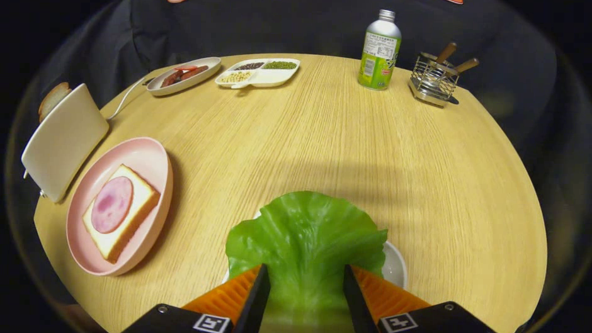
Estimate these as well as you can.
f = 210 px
- What distance is the metal-capped bottle located at (378, 50) from the camera at?
- around 0.274 metres
- In this photo, does point (344, 101) lie less than 0.16 metres from the point the shot was taken from? Yes or no?
- no
- whats closer to the camera point (410, 315) or the pink oval plate located at (148, 154)
- point (410, 315)
- depth of point (185, 296)
- around 0.132 metres
- Which is the more faraway one, point (448, 264) or point (170, 140)?
- point (170, 140)
- What distance separates point (266, 259) from the camera?
- around 0.135 metres
- From the camera, how far is point (470, 221)?
- around 0.165 metres
